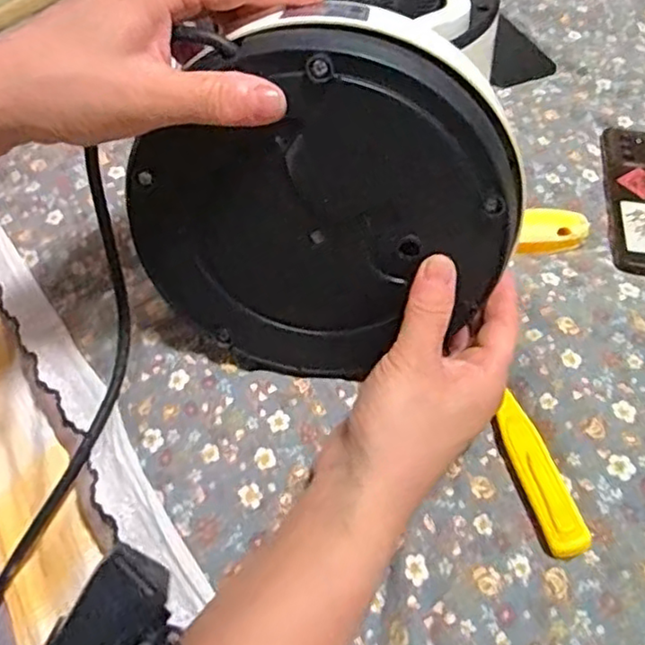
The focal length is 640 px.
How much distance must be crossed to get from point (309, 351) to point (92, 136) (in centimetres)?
16.7

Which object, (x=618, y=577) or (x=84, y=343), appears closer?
(x=618, y=577)

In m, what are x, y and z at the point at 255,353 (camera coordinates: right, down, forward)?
(-0.037, 0.016, 0.377)

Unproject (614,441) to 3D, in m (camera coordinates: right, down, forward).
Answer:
(0.151, 0.060, 0.330)

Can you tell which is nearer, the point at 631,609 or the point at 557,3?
the point at 631,609

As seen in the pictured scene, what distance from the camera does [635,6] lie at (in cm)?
65.0

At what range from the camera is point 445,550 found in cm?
32.0

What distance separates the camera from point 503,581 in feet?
0.999

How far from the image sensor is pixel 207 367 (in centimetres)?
38.7

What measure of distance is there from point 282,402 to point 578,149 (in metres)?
0.321

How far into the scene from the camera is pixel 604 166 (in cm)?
48.9

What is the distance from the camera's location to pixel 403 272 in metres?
0.334

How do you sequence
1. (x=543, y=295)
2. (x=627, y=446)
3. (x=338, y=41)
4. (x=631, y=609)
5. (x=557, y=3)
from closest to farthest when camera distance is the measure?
(x=338, y=41), (x=631, y=609), (x=627, y=446), (x=543, y=295), (x=557, y=3)

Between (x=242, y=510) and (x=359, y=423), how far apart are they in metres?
0.084

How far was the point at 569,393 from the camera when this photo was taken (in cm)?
35.0

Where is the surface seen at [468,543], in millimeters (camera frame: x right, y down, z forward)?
(70, 103, 319)

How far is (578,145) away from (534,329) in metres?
0.210

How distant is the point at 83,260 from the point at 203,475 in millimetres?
183

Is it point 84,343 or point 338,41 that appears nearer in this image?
point 338,41

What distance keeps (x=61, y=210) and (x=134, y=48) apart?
0.240 meters

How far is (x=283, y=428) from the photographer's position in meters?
0.368

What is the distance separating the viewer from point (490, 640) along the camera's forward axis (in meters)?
0.292

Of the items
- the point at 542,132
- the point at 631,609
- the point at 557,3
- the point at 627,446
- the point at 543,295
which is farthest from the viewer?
the point at 557,3
